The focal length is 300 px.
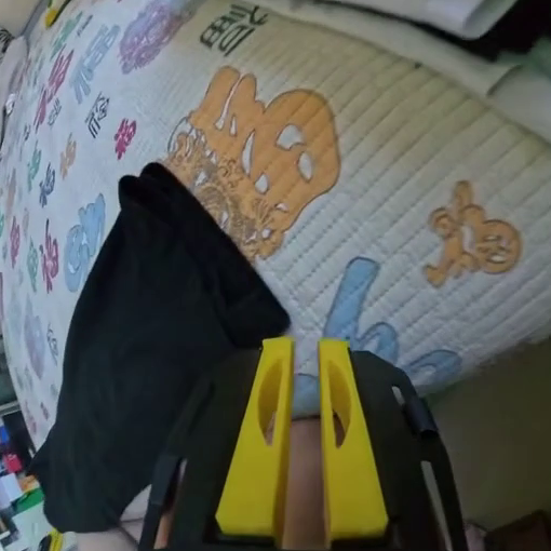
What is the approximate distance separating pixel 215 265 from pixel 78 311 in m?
0.285

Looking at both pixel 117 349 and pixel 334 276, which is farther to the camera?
pixel 117 349

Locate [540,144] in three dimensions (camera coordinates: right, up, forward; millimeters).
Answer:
(159, 94, 139)

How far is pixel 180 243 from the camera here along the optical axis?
29.2 cm

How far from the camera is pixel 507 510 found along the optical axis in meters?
0.493

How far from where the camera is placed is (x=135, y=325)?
1.107 ft

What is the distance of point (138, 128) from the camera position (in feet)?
1.138

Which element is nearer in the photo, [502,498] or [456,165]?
[456,165]

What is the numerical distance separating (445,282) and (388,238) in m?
0.048

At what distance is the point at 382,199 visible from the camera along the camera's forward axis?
0.197 meters

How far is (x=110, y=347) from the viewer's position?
0.372 metres

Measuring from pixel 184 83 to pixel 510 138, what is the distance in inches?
12.25

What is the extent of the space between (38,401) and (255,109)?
3.132 feet

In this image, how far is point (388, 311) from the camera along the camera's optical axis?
19.9cm

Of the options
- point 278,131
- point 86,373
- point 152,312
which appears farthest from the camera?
point 86,373

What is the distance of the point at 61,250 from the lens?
48.5 centimetres

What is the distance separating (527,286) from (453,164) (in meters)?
0.094

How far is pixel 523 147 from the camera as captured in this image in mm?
146

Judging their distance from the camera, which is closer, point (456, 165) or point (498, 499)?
point (456, 165)

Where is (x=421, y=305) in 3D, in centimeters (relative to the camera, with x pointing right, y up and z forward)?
(9.8, -1.7, 19.0)

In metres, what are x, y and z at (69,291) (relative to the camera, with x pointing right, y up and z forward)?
(-0.352, -0.009, 0.463)

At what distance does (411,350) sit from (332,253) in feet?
0.297

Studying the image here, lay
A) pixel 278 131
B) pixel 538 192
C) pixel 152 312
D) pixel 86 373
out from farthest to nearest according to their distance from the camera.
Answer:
pixel 86 373 → pixel 152 312 → pixel 278 131 → pixel 538 192
